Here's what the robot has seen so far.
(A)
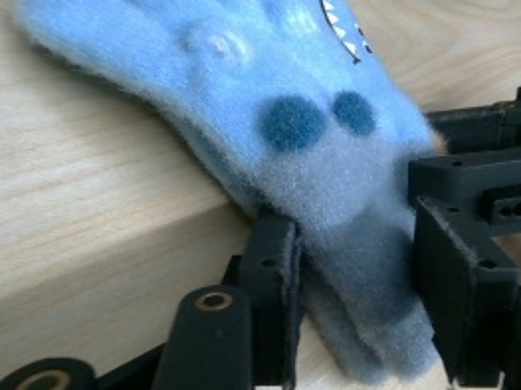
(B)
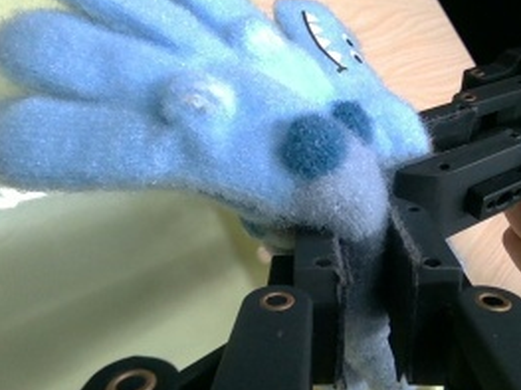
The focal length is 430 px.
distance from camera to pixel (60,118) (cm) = 8.1
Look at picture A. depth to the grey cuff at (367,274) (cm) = 10.3
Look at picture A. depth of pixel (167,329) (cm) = 9.0
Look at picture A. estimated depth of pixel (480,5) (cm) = 26.2
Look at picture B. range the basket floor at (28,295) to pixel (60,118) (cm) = 11.9
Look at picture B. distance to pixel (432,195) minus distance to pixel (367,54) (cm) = -30.9
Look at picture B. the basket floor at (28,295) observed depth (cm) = 17.5
